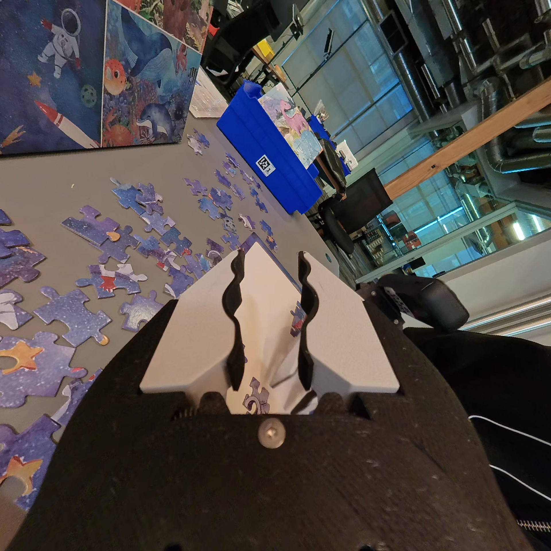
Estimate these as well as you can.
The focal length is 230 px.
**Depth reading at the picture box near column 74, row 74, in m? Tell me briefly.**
I'd say 0.173 m.

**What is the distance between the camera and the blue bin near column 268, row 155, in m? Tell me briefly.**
About 0.530 m from the camera.

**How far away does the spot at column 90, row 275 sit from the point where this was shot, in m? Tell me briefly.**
I'd estimate 0.169 m.

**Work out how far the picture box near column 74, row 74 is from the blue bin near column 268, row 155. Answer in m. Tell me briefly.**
Around 0.401 m.

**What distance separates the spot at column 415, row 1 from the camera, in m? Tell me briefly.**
It's roughly 3.355 m from the lens.

